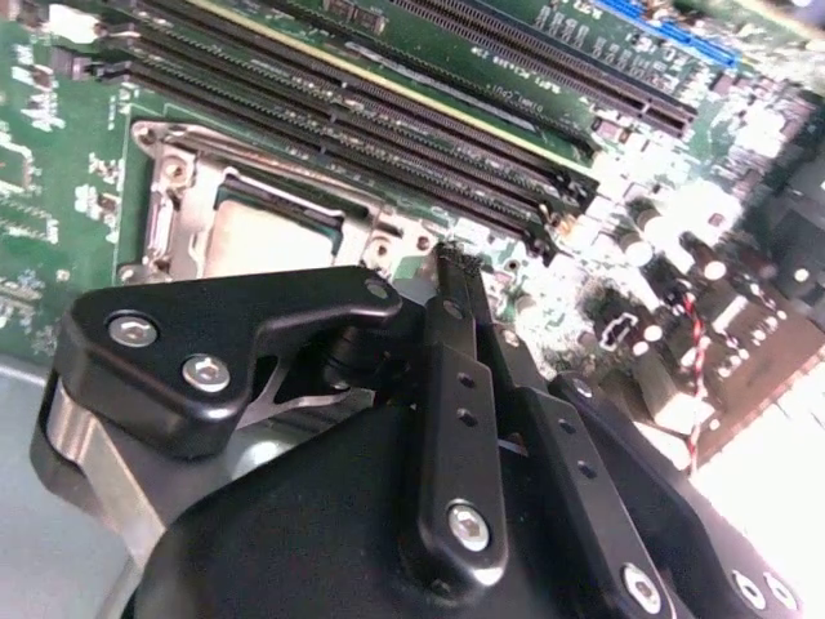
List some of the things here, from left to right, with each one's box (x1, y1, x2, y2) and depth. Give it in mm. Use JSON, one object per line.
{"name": "green motherboard", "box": [0, 0, 825, 366], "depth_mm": 127}
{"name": "red twisted wire", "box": [682, 293, 706, 472], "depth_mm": 159}

